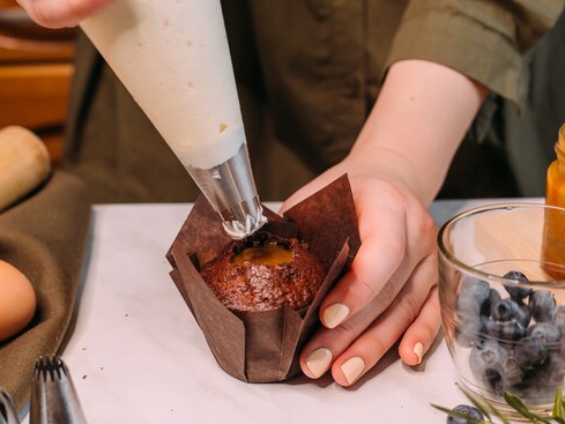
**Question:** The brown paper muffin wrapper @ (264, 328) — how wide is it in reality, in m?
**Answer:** Around 0.105 m across.

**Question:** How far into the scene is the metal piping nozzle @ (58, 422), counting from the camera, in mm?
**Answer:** That's 548 mm.

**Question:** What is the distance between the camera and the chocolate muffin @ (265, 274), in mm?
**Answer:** Somewhere near 606 mm.

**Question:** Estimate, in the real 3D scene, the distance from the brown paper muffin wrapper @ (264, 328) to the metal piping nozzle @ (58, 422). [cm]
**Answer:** Close to 10.5 cm.

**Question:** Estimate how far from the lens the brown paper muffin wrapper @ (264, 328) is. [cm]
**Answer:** The camera is 58.9 cm from the brown paper muffin wrapper @ (264, 328).

